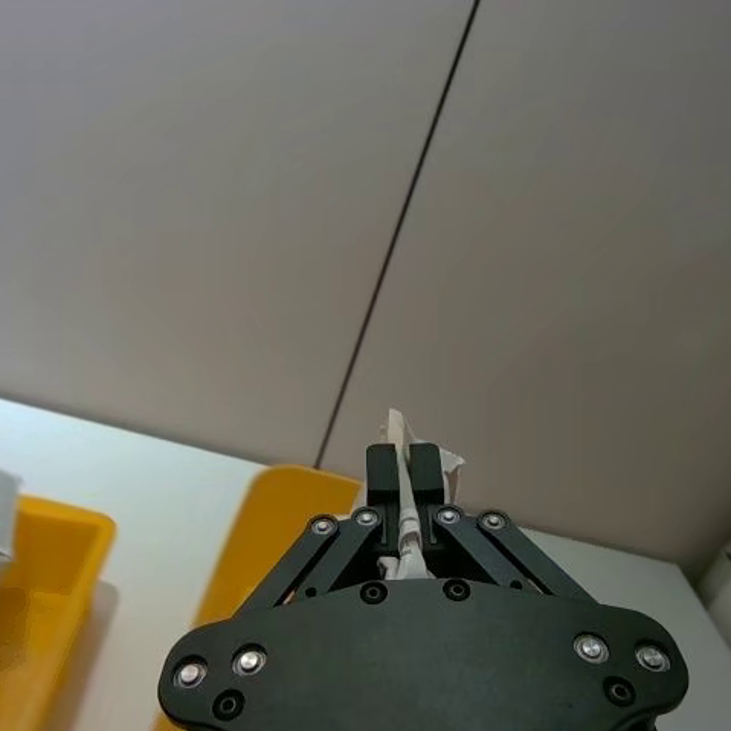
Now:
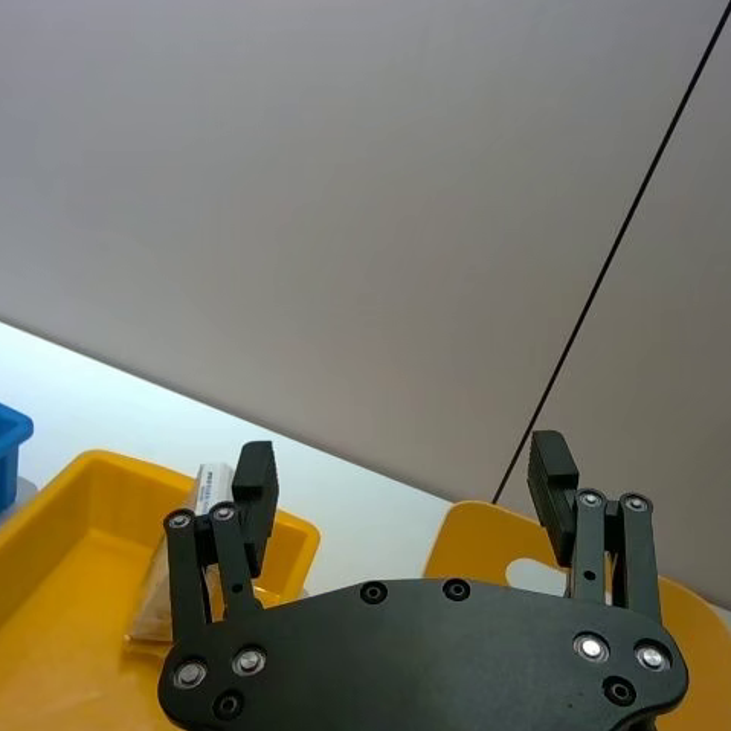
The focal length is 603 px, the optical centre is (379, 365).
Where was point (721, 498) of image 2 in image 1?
[526, 428]
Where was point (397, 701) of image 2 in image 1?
on the gripper
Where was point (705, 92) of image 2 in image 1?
[477, 32]
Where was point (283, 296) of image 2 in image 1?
[59, 263]
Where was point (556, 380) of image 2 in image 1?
[365, 331]
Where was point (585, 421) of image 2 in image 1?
[398, 370]
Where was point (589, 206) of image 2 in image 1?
[379, 151]
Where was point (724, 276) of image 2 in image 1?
[510, 218]
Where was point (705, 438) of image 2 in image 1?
[508, 375]
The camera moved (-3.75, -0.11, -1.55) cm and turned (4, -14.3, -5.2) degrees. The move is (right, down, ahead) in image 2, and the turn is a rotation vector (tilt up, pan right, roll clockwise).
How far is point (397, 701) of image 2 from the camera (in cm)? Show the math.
Match in image 1: it moves with the camera, so can't triangulate
Depth by eye ≈ 9.7 cm
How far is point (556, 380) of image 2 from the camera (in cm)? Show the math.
Match in image 1: (365, 331)
Lens distortion: small
Corrected for the turn = (365, 331) rotated by (-4, 14.3, 5.2) degrees = (519, 379)
Shift in x = 519 - 556 = -37 px
Pixels from centre = 519 - 379 = 140 px
Depth = (focal length · move right - pixels from centre · move ahead) / shift = (603 · (-3.75) - 140 · (-1.55)) / (-37) = (-2261.25 - (-217)) / (-37) = -2044.25 / (-37) = 55.2 cm
